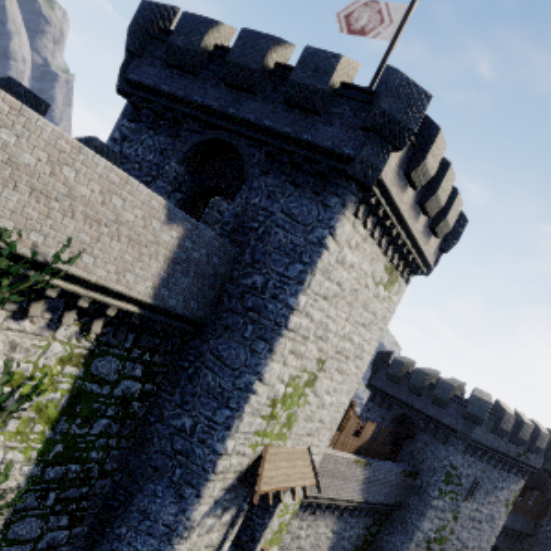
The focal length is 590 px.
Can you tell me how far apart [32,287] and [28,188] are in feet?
8.33

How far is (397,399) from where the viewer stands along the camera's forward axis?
42.7 m

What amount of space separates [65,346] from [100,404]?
266 centimetres

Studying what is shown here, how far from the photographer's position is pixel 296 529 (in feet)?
103

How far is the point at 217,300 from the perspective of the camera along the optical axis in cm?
1890

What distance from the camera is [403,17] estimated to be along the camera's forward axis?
69.1 feet

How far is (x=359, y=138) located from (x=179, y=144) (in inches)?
264

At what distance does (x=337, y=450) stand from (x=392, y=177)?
18.4m

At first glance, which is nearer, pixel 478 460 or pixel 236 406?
pixel 236 406

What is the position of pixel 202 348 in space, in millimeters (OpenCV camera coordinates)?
(-2227, 2362, 18700)

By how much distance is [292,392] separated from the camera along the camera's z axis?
20.2 m

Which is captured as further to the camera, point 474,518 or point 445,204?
point 474,518

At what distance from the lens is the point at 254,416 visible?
1836 centimetres

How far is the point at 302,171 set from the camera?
19.0 meters

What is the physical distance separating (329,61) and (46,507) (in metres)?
15.4

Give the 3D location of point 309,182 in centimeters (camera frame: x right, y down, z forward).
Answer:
(114, -280, 1873)

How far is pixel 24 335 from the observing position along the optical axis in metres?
13.9

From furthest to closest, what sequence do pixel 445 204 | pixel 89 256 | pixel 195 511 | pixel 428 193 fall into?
pixel 445 204 → pixel 428 193 → pixel 195 511 → pixel 89 256

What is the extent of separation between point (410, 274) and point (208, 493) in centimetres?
1313

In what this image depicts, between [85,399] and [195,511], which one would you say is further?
[195,511]

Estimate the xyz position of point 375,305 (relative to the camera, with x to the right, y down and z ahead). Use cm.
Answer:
(416, 130, 2376)

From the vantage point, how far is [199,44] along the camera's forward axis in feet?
67.9

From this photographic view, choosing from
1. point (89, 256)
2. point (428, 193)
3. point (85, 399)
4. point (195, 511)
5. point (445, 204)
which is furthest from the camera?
point (445, 204)
